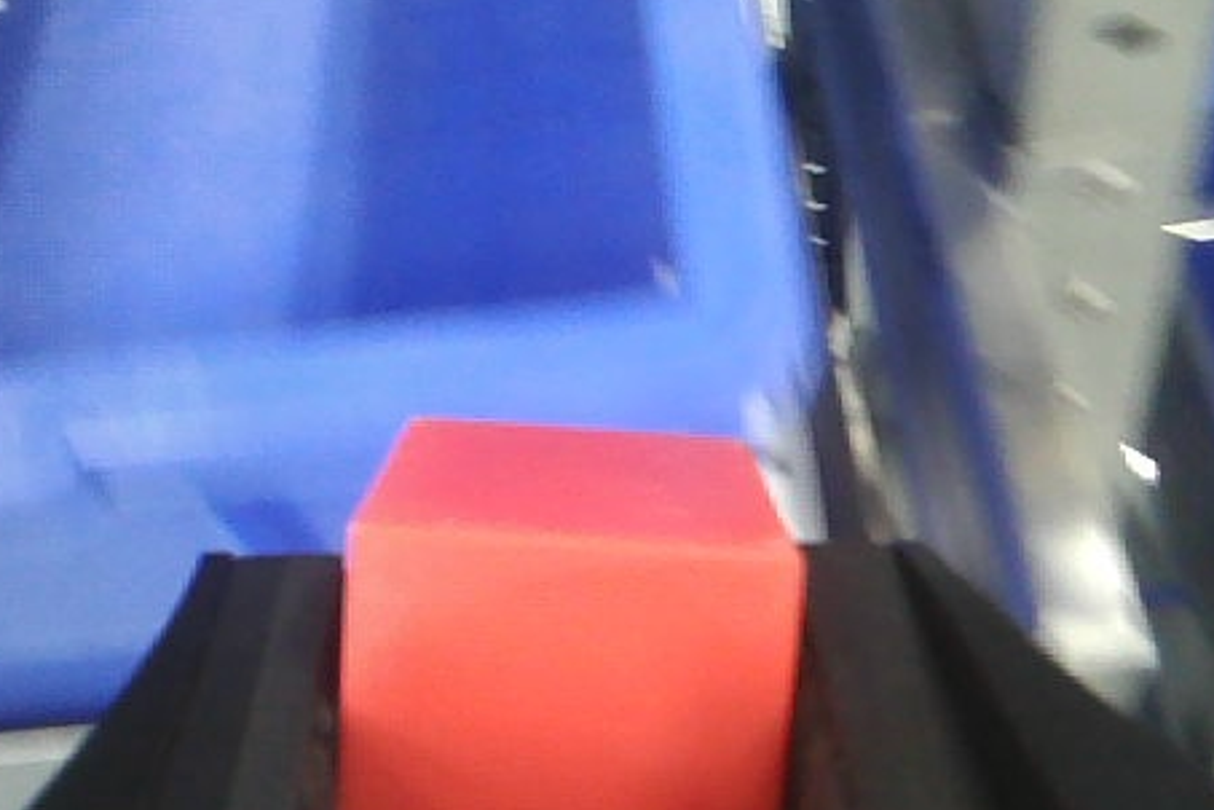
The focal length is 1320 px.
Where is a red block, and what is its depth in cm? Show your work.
Location: (574, 604)
Edge pixels: (345, 678), (789, 706)
Span in the image = √((789 − 345)² + (706 − 678)²) = 445 px
Real span ≈ 3.2 cm
Depth = focal length × real span ÷ span in the image = 1320 × 3.2 ÷ 445 = 9.5 cm
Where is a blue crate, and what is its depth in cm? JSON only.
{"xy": [234, 76], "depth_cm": 49.6}
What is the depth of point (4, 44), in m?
0.524
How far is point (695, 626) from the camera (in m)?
0.094
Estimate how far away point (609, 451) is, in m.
0.121
